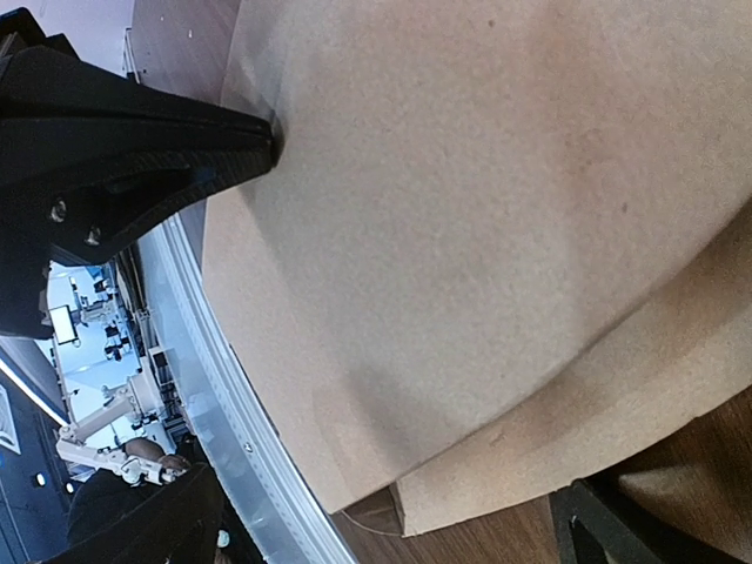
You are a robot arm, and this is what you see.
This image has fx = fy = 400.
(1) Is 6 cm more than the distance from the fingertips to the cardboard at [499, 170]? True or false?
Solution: False.
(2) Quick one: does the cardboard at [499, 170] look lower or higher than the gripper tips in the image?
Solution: Higher.
